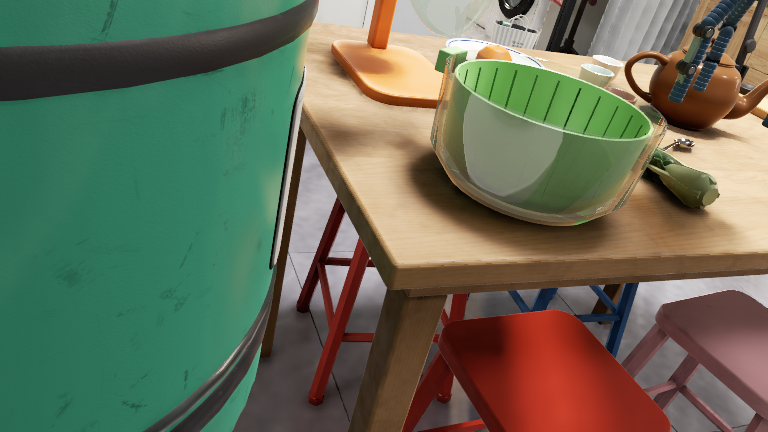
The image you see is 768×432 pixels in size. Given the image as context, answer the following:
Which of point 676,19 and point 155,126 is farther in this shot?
point 676,19

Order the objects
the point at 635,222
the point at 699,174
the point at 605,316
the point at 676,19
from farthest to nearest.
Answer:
the point at 676,19, the point at 605,316, the point at 699,174, the point at 635,222

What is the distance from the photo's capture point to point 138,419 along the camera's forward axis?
0.216 meters

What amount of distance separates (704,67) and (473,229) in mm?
423

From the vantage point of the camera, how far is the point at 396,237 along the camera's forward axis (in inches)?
21.54

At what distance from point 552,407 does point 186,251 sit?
0.744 meters

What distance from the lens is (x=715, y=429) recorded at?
1.529m

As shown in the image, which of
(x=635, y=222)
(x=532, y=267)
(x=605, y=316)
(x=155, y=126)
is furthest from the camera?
(x=605, y=316)

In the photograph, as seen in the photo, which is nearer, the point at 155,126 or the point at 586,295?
the point at 155,126

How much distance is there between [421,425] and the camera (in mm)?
1337

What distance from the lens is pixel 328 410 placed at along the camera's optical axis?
4.324 feet

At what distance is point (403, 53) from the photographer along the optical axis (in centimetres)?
100.9

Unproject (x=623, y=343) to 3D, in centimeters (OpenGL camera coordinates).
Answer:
(68.9, -36.7, -175.3)

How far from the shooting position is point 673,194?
2.553 feet

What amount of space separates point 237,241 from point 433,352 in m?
1.375

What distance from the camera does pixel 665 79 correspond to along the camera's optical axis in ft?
3.341

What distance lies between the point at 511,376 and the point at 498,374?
1.9cm

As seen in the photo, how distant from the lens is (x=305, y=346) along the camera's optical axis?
1.467m

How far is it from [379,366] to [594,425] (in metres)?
0.335

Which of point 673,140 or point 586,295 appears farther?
point 586,295

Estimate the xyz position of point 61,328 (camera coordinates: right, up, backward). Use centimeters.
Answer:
(-9.0, -3.1, -17.0)

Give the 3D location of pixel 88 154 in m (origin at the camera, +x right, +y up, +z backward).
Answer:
(-0.073, 0.015, -0.150)

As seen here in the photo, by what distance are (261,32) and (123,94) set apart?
0.050 m
